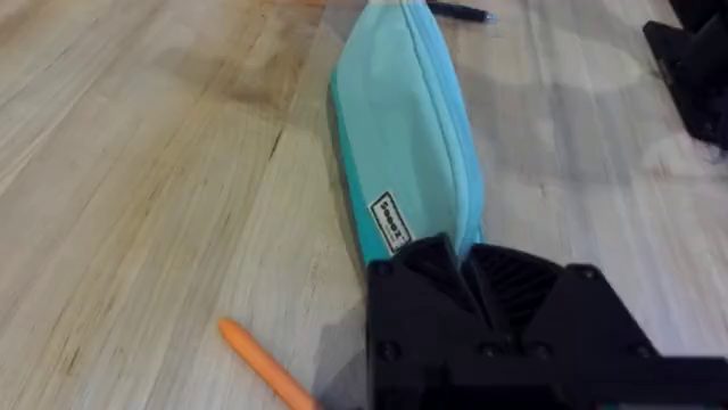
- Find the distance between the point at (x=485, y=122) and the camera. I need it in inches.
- 14.3 inches
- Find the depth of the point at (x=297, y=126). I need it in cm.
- 31.7 centimetres
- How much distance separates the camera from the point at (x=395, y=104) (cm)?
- 22.7 centimetres
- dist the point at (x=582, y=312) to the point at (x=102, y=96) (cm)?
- 32.6 centimetres
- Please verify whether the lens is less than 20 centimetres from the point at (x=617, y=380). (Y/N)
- Y
